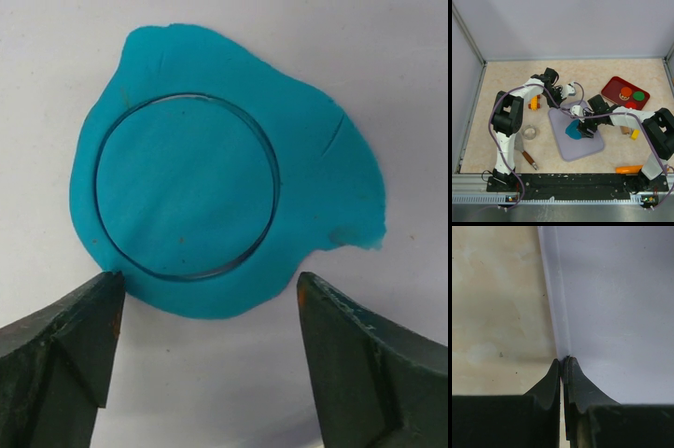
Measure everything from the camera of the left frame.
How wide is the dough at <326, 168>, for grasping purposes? around 10.2 cm
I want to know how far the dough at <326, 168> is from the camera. around 14.3 cm
